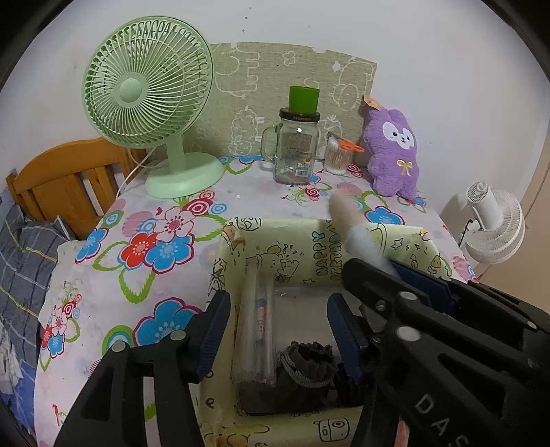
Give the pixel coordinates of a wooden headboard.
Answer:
(65, 179)

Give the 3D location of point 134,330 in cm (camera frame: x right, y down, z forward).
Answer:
(-15.8, 10.0, 17.9)

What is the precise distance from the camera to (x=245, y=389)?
10.8cm

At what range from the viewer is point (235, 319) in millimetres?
144

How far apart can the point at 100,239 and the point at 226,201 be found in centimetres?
23.6

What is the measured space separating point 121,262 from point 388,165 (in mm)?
505

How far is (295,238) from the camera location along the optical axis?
17.3 cm

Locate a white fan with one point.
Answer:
[495, 224]

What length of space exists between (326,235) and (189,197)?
277mm

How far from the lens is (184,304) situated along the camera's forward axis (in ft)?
0.693

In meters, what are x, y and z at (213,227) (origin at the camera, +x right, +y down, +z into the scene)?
(-0.093, -0.018, 0.301)

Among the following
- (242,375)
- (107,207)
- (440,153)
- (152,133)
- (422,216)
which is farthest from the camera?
(107,207)

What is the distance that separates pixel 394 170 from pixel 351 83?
22.5cm

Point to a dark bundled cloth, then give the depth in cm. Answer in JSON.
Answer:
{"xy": [306, 364], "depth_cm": 11.8}

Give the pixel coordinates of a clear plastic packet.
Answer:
(256, 327)

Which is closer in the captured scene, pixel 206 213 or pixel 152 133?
pixel 152 133

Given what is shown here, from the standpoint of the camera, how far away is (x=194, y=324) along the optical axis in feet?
0.275

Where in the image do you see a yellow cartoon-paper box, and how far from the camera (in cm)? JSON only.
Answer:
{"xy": [285, 225], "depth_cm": 16.7}

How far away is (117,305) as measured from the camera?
0.194 m

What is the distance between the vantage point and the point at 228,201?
1.145 ft

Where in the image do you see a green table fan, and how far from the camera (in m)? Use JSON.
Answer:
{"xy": [151, 103], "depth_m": 0.199}

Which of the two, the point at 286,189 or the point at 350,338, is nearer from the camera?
the point at 350,338

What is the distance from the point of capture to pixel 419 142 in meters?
0.450
